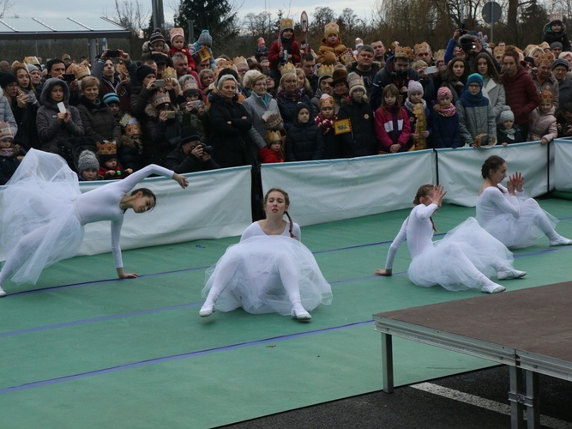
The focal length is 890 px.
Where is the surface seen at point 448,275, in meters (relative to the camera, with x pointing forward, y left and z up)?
(9.41, -1.72, -0.65)

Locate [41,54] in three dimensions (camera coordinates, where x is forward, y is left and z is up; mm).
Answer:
(29746, 8233, 5388)

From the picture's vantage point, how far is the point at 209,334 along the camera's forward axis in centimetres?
803

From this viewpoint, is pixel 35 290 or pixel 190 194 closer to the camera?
pixel 35 290

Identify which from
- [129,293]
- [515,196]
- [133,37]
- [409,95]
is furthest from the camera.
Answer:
[133,37]

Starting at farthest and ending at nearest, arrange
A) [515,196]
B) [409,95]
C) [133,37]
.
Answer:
1. [133,37]
2. [409,95]
3. [515,196]

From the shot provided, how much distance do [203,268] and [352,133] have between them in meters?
4.22

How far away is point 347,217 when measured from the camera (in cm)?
1402

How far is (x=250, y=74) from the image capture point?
46.1 feet

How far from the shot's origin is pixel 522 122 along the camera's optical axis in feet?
51.9

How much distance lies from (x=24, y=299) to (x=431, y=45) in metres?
35.0

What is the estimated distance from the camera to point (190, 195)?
41.7 feet

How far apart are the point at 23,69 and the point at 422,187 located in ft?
21.7

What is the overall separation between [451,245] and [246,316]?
7.88ft

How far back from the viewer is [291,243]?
877 centimetres

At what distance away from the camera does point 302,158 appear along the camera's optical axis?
13.9 meters

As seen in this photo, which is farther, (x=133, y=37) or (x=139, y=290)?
(x=133, y=37)

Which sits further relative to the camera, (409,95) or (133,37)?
(133,37)

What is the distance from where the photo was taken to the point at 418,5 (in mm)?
43600

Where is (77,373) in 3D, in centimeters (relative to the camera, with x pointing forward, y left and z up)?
(703, 166, -127)

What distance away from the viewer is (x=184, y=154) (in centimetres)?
1279

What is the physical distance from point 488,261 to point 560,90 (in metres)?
7.98

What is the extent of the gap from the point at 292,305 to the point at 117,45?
78.5ft
